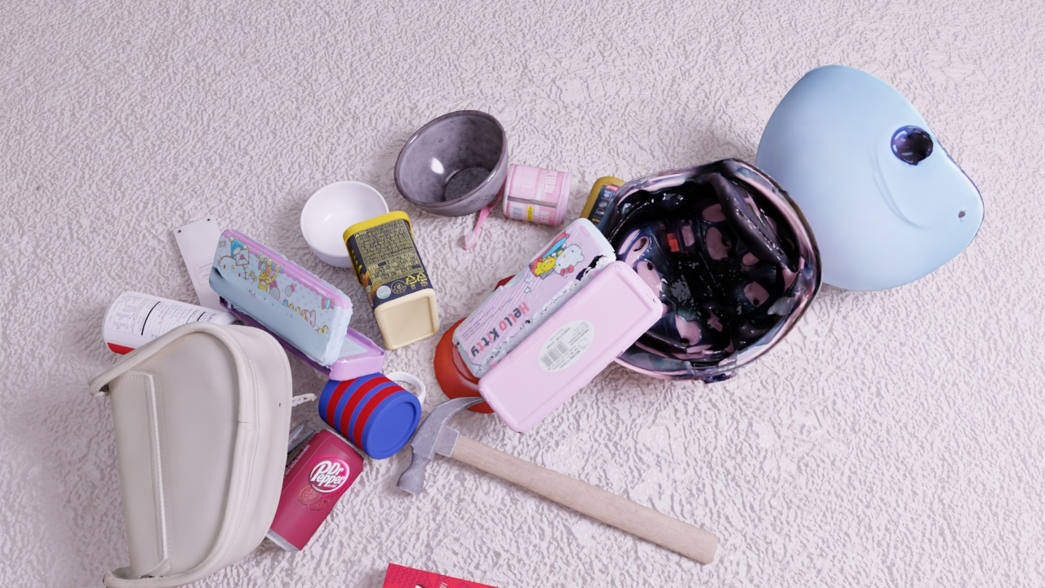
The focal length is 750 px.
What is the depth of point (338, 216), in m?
0.869
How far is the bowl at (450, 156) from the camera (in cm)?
91.4
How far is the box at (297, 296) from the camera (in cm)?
78.5
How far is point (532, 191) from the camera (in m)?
0.885
